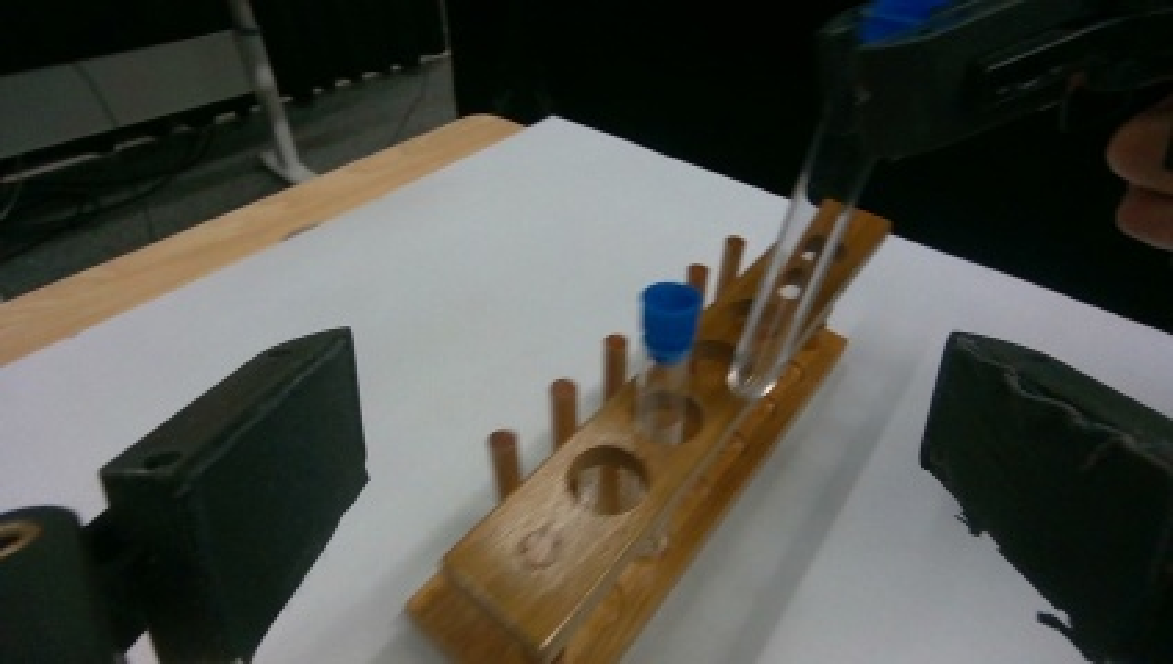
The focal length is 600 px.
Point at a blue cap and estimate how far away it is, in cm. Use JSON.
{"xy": [670, 297], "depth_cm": 16.6}
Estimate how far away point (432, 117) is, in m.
2.07
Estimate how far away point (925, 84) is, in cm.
11.4
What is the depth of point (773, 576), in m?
0.23
